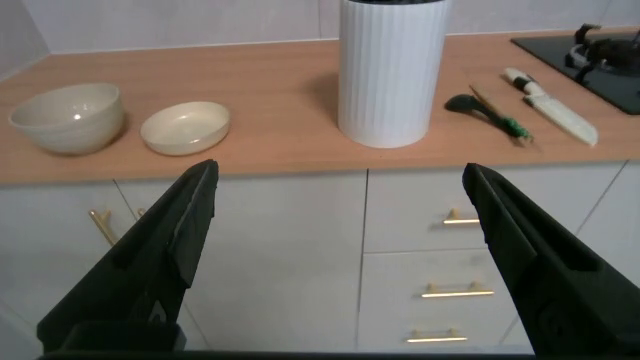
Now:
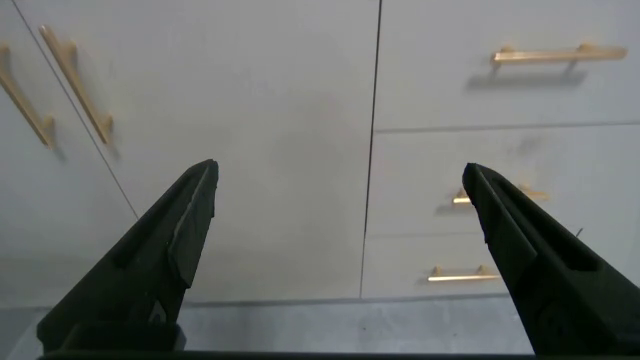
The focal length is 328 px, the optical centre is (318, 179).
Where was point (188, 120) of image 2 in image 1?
[231, 251]
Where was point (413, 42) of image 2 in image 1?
[389, 212]
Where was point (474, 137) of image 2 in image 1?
[436, 257]
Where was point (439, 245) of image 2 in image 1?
[416, 316]
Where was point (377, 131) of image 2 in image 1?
[366, 256]
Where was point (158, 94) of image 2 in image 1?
[211, 238]
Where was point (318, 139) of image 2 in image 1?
[324, 260]
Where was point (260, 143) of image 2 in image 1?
[282, 262]
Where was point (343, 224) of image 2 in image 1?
[342, 305]
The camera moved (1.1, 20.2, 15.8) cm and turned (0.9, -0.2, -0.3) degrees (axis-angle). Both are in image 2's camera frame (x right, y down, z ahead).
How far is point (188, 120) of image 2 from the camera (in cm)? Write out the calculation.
In image 1: (231, 251)
Lens distortion: small
Without the rotation = (231, 251) rotated by (-0.9, 0.2, 0.3) degrees = (232, 256)
Disparity in y = 256 - 120 = 136 px
Pixels from centre = 256 - 179 = 77 px
Depth = (focal length × move down - pixels from centre × move ahead) / disparity = (328 × 20.2 - 77 × 15.8) / 136 = (6625.6 - 1216.6) / 136 = 5409 / 136 = 39.8 cm
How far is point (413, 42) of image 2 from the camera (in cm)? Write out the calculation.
In image 1: (389, 212)
Lens distortion: small
Without the rotation = (389, 212) rotated by (-0.9, 0.2, 0.3) degrees = (390, 218)
Disparity in y = 218 - 42 = 176 px
Pixels from centre = 218 - 179 = 39 px
Depth = (focal length × move down - pixels from centre × move ahead) / disparity = (328 × 20.2 - 39 × 15.8) / 176 = (6625.6 - 616.2) / 176 = 6009.4 / 176 = 34.1 cm
